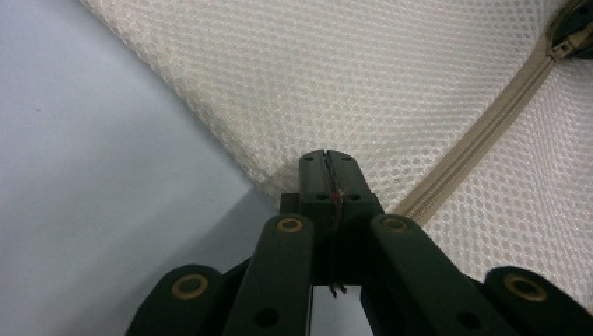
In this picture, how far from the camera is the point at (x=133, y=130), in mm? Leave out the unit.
105

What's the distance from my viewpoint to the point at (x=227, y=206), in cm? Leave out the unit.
10.5

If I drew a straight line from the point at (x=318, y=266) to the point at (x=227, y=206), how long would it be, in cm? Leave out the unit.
4.2

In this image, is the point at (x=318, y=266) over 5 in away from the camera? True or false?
false

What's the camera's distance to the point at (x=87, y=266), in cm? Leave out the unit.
9.1

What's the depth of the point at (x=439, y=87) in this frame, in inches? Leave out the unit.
5.5

